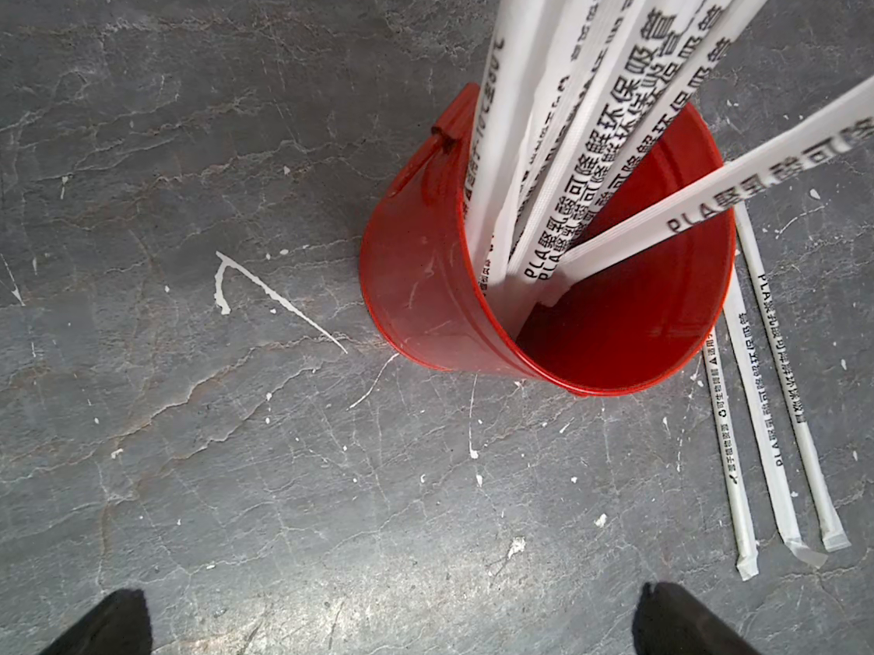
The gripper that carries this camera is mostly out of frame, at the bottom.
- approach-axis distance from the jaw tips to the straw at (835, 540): 0.177m
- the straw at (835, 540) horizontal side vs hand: right
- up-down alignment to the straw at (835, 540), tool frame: 0.176m down
